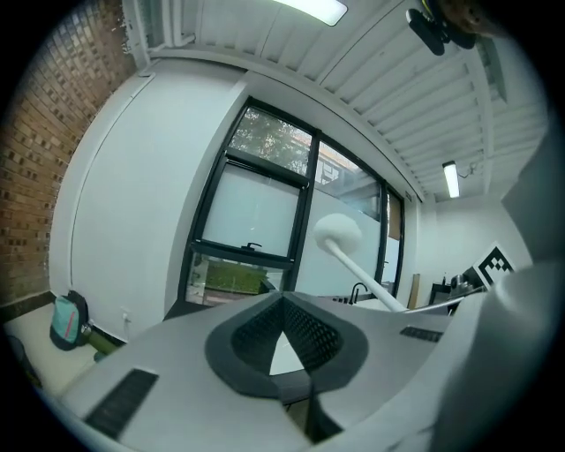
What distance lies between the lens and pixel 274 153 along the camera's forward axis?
1.534 m

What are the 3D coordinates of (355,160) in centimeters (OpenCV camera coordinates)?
(130.9, -120.1, 213.9)

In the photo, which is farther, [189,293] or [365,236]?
[365,236]

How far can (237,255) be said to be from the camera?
116.8cm

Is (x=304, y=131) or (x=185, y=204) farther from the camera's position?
(x=304, y=131)

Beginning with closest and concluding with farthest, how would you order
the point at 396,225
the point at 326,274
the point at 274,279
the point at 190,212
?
the point at 190,212
the point at 274,279
the point at 326,274
the point at 396,225

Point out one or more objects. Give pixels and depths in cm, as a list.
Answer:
- brush (337,234): 30.1 cm

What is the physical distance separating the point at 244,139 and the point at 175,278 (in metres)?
1.585

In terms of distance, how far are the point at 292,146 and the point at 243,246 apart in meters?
1.425

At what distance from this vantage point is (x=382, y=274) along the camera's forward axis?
2.176 m

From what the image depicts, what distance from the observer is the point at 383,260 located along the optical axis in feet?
7.223

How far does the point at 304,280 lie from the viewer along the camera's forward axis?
154.2 centimetres

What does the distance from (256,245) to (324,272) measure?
0.979 meters

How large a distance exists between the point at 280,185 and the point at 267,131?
0.766 meters

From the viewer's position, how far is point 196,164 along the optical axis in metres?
0.812

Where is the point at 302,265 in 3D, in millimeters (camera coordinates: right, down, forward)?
(219, 480, 1550)

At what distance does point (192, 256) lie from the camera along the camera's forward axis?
1.079 metres

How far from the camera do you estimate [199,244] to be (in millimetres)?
1039
